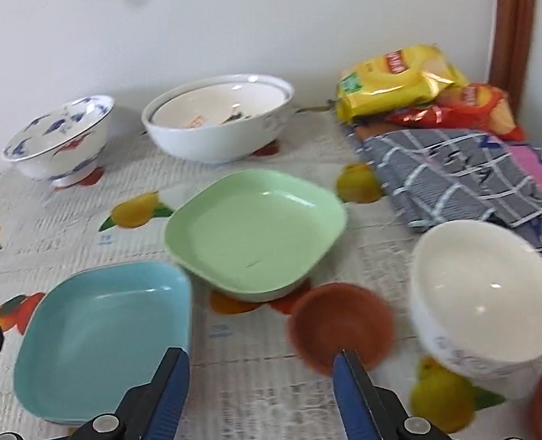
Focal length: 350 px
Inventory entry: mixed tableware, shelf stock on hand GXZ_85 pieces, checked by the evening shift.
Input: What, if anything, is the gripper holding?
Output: Nothing
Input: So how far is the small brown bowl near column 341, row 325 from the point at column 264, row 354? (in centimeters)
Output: About 5.9 centimetres apart.
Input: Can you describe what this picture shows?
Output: A gripper's dark fingers reach over a fruit-patterned table covering set with dishes and bowls, with a patterned cloth and shiny yellow and red packets towards the back.
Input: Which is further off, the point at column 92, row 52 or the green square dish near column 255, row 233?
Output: The point at column 92, row 52 is farther.
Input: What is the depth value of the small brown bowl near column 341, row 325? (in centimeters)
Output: Maybe 23.6 centimetres.
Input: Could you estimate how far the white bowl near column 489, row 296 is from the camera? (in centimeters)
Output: Roughly 23.1 centimetres.
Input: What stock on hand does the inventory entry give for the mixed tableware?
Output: GXZ_85 pieces
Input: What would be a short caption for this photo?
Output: Dishes and bowls on a table
